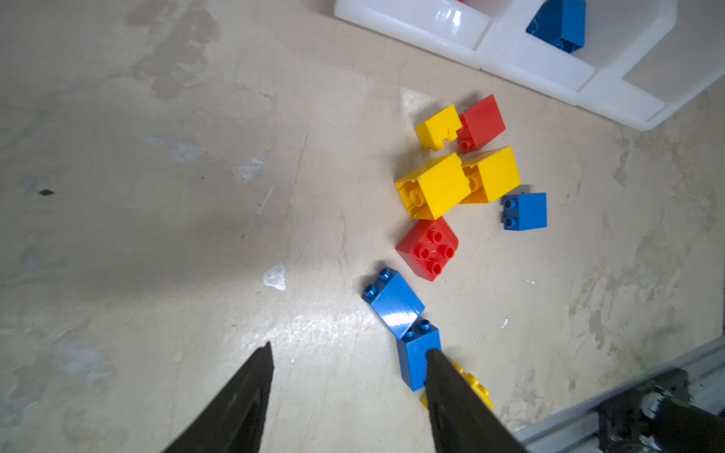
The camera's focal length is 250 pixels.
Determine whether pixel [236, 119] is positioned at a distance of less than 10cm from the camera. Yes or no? no
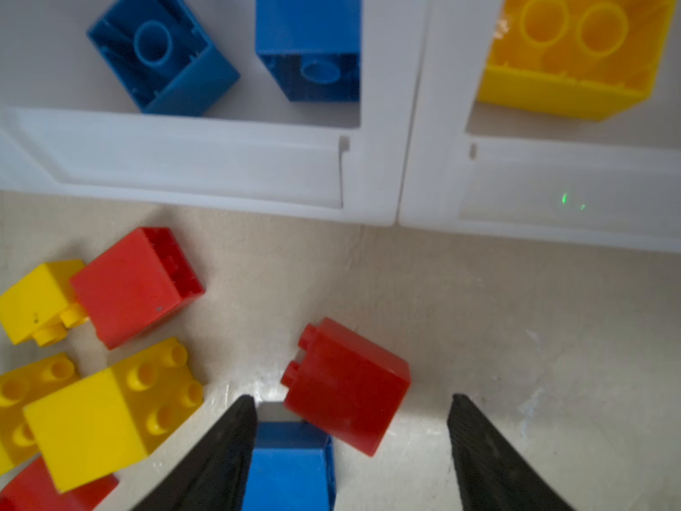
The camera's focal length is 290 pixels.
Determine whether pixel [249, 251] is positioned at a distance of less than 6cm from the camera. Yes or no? no
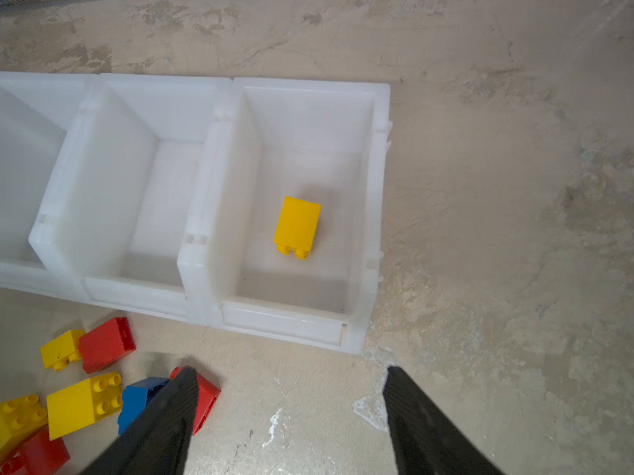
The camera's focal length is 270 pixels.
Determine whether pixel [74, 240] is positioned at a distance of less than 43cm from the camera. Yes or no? yes
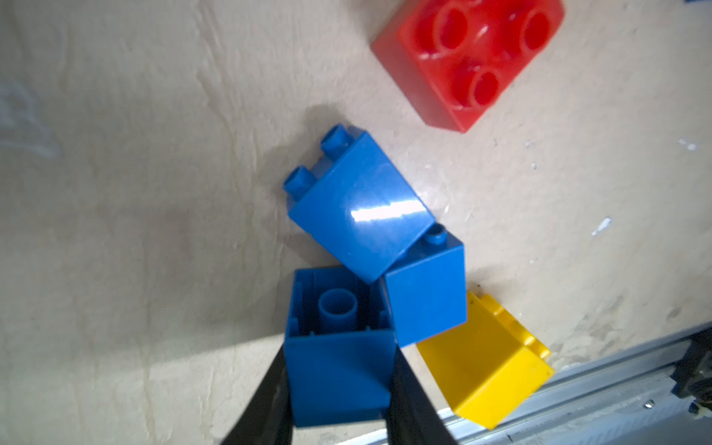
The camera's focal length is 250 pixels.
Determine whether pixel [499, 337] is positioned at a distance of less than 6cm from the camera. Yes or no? no
